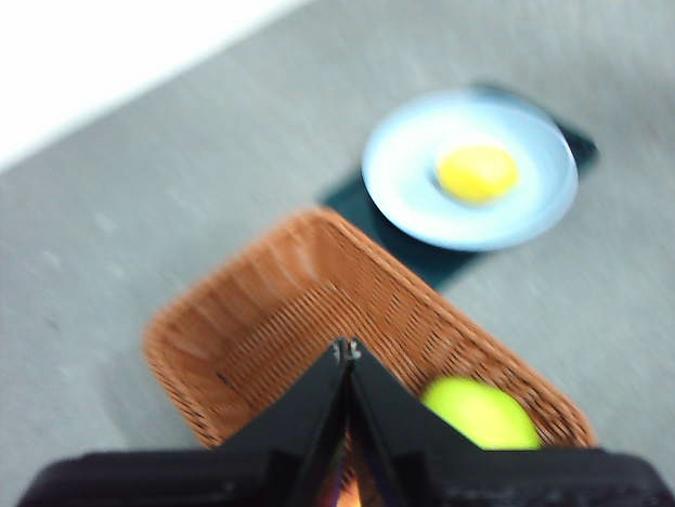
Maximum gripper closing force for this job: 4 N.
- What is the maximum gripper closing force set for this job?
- The maximum gripper closing force is 4 N.
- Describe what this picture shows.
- A blurry view from above a gripper shows a brown woven basket with a bright green object inside it, next to a light blue plate holding a yellow object on a grey surface.
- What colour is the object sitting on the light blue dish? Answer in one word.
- Yellow
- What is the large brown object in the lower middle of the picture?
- It is a brown woven basket.
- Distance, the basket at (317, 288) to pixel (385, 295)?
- As the crow flies, the basket at (317, 288) to pixel (385, 295) is 8.0cm.
